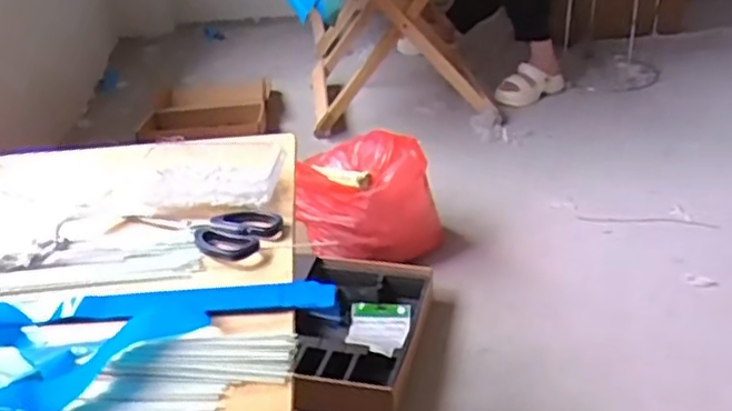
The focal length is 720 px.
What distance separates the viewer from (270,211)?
862 millimetres

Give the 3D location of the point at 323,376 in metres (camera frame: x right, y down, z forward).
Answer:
(-0.073, 0.291, 1.234)

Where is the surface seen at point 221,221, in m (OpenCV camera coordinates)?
(-0.166, 0.019, 0.835)

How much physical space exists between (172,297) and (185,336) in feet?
0.261

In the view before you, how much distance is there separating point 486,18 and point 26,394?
2.176 m

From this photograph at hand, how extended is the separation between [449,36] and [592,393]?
161.7cm

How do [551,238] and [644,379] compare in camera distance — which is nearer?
[644,379]

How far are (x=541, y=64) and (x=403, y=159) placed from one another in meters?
1.030

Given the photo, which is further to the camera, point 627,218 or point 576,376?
point 627,218

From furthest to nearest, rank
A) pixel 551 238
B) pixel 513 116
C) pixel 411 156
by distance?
pixel 513 116 > pixel 551 238 > pixel 411 156

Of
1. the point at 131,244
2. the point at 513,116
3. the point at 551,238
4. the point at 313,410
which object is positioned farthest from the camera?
the point at 513,116

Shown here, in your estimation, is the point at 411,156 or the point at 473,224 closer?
the point at 411,156

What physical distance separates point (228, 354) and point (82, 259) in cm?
24.1

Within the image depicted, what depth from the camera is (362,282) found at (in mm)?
1494

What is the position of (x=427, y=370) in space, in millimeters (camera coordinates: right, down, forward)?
(117, 313, 1372)

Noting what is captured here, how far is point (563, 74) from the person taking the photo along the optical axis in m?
2.309

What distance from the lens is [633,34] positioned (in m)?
2.465

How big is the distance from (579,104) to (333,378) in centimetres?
134.4

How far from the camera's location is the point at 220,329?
689 mm

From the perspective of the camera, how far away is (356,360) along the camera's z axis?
1.306 metres

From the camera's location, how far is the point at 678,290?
1.480m

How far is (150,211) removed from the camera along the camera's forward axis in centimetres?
88.5

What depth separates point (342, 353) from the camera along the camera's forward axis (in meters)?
1.302
